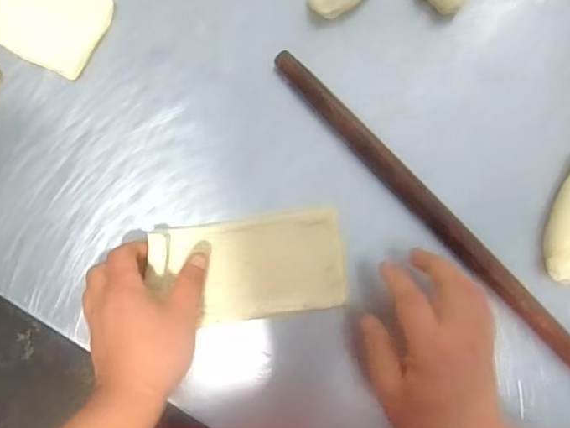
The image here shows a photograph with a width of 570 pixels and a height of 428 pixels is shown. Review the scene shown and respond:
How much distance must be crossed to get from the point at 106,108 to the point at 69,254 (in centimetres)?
14.3

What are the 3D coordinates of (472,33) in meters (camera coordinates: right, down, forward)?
(0.174, -0.172, 0.510)

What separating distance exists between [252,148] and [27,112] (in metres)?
0.221

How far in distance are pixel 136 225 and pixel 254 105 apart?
15.9 centimetres

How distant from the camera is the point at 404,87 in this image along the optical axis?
51.7 cm

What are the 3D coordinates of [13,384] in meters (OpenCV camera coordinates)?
(-0.662, 0.413, 1.233)

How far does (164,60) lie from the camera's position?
488 mm

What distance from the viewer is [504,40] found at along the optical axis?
0.506 metres

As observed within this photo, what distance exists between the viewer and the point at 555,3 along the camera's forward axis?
0.504m

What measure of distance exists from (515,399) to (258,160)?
31.2cm

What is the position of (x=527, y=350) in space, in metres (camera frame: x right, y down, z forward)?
(0.208, 0.118, 0.477)

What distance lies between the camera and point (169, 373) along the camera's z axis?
37.5 centimetres

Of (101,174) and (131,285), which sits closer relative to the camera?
(131,285)

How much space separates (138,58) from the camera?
48.8 centimetres

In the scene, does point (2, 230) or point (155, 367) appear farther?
point (2, 230)

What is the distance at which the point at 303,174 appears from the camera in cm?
51.1

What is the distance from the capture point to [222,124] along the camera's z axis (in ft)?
1.623

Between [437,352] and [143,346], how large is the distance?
0.681 ft

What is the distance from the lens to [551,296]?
1.626 ft

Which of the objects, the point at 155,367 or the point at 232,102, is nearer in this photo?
the point at 155,367

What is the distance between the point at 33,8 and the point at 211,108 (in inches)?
7.93
